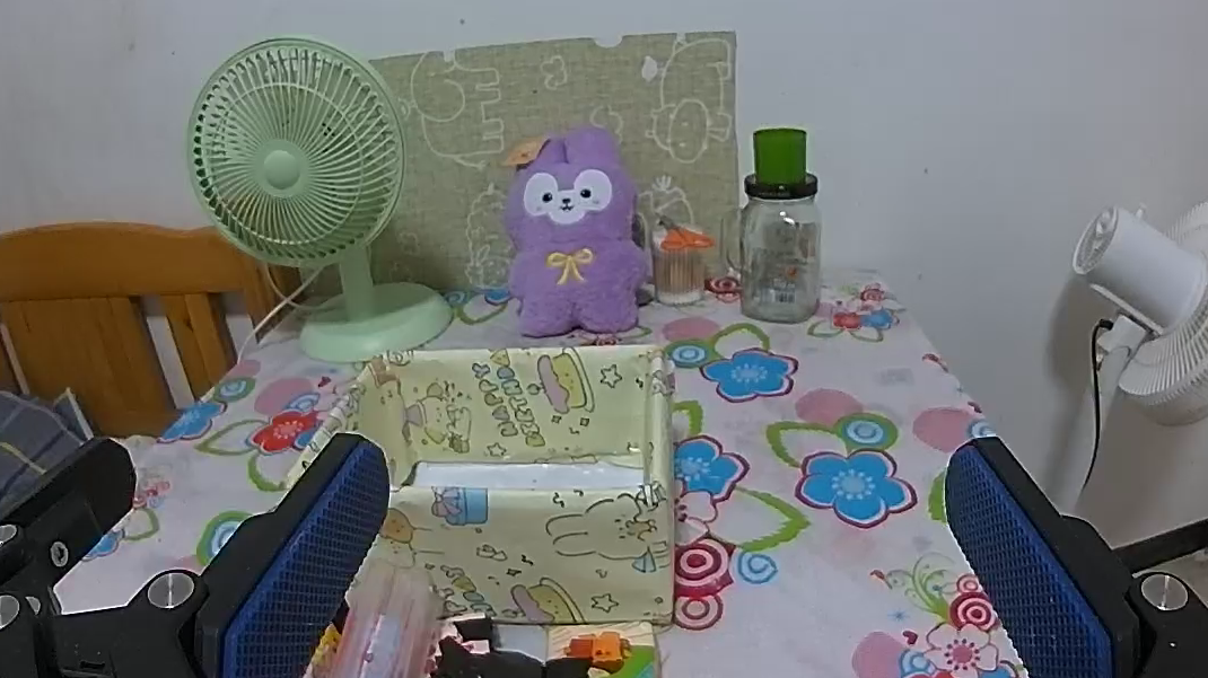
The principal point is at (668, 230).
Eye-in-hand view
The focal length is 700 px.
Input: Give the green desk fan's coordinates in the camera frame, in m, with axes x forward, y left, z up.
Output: (0.534, 0.324, 0.102)
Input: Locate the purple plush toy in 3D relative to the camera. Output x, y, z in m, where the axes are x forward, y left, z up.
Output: (0.672, 0.083, -0.018)
